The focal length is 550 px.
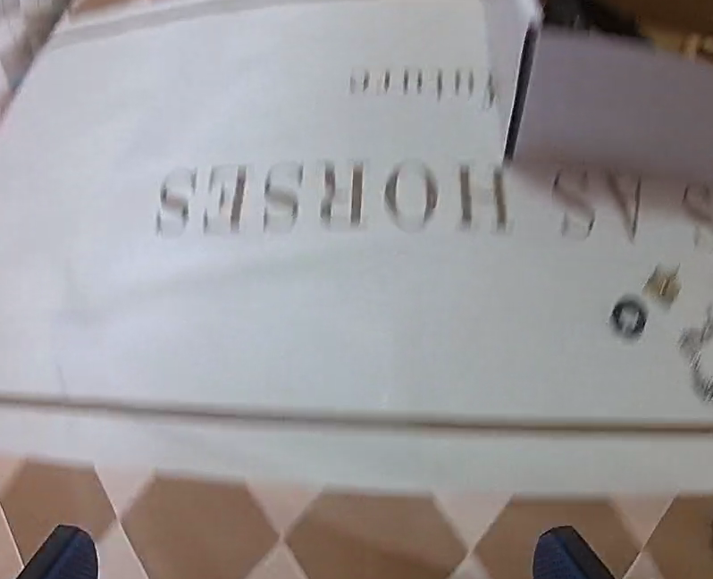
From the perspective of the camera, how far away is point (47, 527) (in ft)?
0.54

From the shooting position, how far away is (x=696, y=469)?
0.16 meters

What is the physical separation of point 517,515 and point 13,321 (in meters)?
0.21

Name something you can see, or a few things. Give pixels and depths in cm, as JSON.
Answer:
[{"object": "box", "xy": [665, 61], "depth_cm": 14.7}, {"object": "table", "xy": [237, 569], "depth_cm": 15.6}]

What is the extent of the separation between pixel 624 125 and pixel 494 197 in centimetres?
5.9

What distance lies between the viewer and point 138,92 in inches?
9.92

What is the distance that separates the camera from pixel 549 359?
17.8cm

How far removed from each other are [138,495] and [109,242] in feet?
0.35

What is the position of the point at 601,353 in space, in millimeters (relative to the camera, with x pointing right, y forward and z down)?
(86, 177, 20)

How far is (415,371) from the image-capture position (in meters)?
0.18

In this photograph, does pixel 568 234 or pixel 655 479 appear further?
pixel 568 234

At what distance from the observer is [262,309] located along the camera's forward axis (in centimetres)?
19.4

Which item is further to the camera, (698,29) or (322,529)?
(698,29)

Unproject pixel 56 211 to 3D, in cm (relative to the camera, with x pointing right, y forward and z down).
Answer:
(-13.6, 22.5, -4.0)

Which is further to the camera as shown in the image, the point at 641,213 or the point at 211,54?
the point at 211,54

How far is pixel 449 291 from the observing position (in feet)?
0.63

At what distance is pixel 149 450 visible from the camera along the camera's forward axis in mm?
175

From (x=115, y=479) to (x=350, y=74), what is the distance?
198 mm
